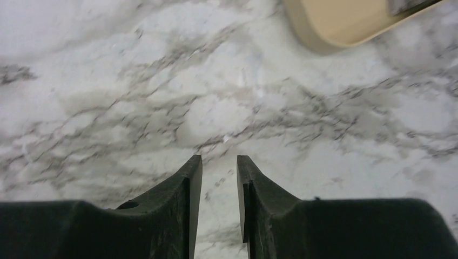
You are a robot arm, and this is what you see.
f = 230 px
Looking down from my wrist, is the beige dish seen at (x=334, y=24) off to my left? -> no
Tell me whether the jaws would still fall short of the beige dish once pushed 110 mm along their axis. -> yes
